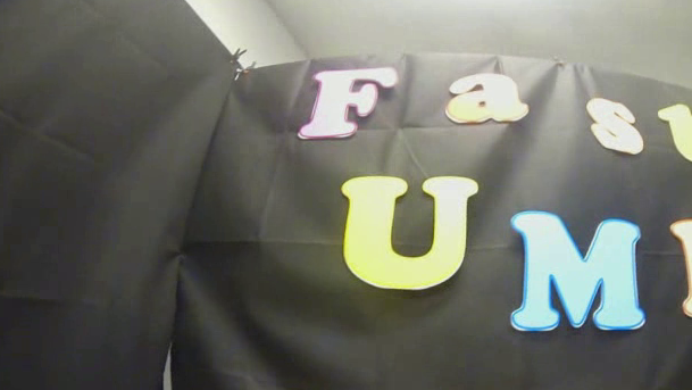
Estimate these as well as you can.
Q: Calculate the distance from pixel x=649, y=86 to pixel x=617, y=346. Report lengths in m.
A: 1.037
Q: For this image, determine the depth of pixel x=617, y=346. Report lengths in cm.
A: 58.6
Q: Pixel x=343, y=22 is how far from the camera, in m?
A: 2.333
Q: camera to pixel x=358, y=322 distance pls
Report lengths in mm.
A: 750
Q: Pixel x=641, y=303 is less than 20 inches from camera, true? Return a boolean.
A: false
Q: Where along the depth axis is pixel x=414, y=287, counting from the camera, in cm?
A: 76.0
